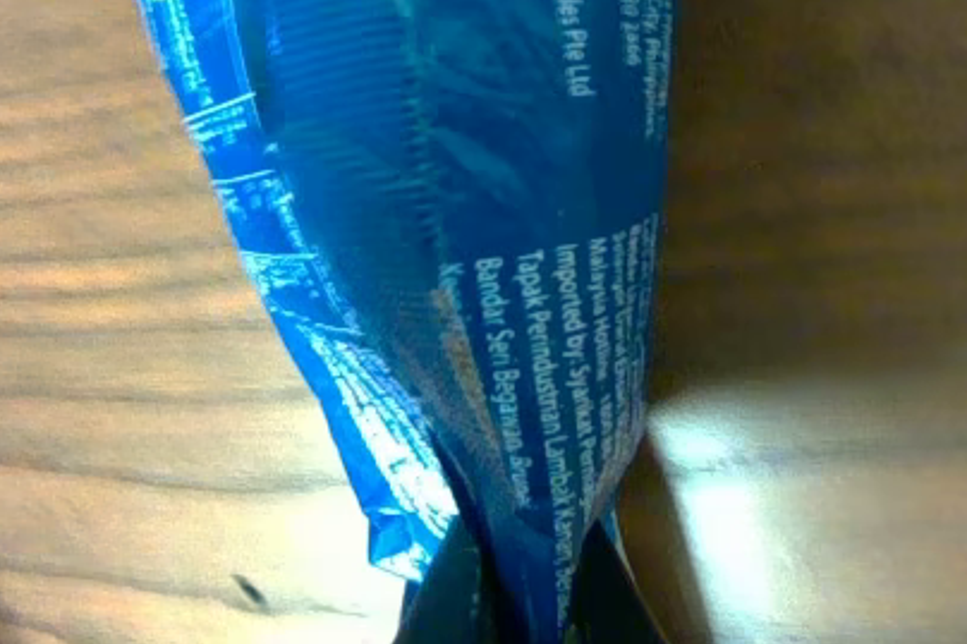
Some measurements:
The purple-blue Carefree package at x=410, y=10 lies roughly 6.8 cm from the fingertips.
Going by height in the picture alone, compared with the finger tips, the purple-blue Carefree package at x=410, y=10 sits higher.
